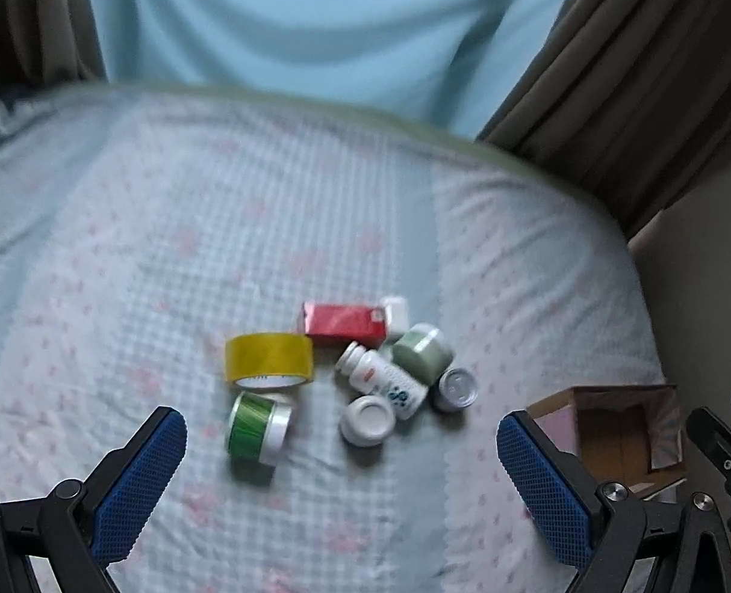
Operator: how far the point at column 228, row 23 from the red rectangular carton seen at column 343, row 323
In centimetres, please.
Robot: 71.0 centimetres
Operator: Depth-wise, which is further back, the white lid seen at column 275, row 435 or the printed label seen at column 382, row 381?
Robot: The printed label
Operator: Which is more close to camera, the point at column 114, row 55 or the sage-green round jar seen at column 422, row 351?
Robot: The sage-green round jar seen at column 422, row 351
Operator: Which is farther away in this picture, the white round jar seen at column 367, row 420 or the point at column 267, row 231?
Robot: The point at column 267, row 231
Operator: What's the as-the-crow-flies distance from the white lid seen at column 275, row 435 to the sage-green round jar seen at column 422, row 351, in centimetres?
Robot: 20.5 centimetres
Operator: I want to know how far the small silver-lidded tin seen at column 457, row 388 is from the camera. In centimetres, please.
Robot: 45.7 centimetres
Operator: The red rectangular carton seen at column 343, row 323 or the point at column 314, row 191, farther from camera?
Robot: The point at column 314, row 191
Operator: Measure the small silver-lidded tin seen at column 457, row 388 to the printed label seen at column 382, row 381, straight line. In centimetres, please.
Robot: 10.4 centimetres
